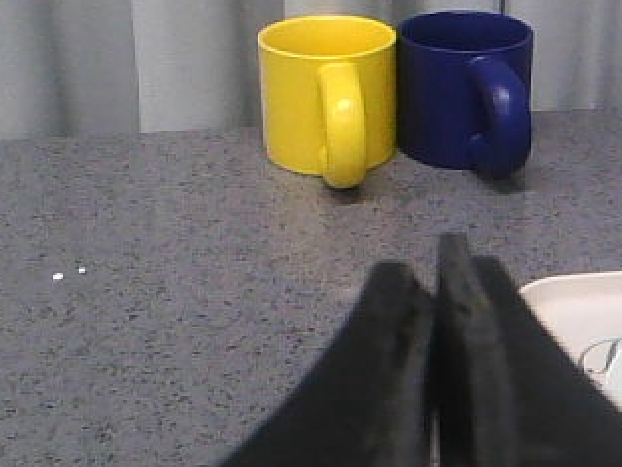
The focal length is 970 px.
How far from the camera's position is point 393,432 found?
0.267ft

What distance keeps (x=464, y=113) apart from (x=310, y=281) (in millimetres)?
159

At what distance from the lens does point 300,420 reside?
8.4 centimetres

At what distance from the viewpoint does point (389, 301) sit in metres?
0.107

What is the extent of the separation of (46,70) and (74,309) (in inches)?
9.99

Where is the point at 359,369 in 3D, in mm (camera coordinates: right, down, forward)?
(5, 13, 93)

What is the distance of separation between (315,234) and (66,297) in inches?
5.24

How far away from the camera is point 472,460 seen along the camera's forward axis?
9.1 cm

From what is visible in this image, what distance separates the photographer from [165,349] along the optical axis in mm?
471

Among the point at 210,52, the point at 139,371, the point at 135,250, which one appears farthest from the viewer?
the point at 210,52

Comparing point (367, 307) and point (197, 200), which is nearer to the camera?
point (367, 307)

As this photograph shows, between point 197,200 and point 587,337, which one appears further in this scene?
point 197,200

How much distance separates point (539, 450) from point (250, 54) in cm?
64.6

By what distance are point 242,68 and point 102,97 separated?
4.12 inches

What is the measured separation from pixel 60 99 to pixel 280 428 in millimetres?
667

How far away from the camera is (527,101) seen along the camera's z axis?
559 mm

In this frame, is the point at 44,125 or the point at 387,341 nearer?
the point at 387,341

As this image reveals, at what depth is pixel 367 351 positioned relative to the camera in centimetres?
9.7

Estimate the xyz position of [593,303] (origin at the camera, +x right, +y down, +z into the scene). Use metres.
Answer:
(0.137, 0.035, 0.470)

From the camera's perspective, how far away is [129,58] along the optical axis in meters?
0.700

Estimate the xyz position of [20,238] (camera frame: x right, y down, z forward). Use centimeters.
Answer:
(-16.0, 0.1, 57.3)

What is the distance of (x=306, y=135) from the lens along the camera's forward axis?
0.605 metres

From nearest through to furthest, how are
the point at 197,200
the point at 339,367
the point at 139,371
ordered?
the point at 339,367 → the point at 139,371 → the point at 197,200
